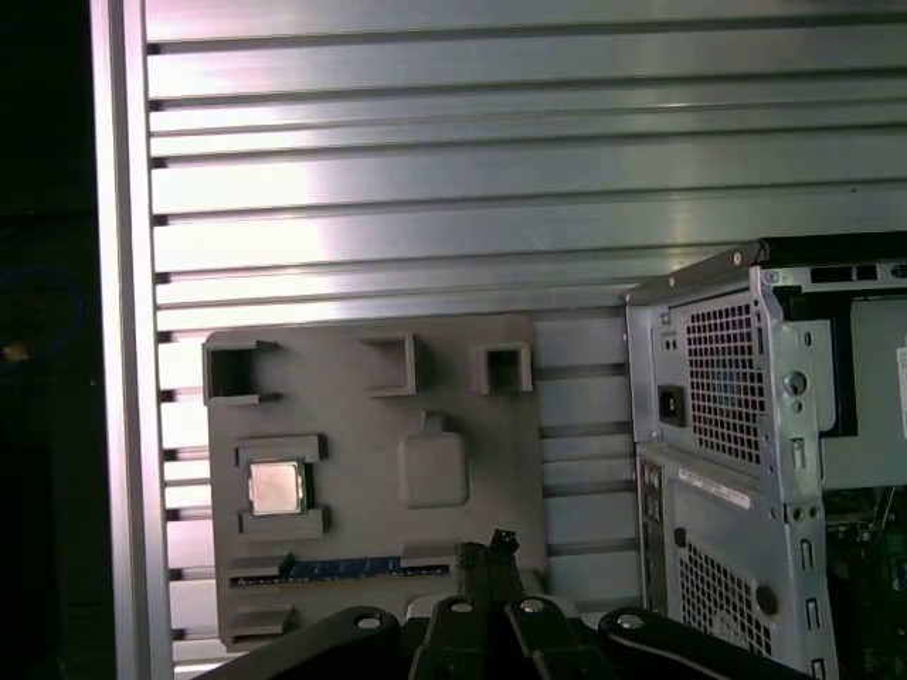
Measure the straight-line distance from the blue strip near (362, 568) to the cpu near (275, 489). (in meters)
roughly 0.07m

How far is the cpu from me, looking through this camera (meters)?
roughly 0.36m

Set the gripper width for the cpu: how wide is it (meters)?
roughly 0.04m

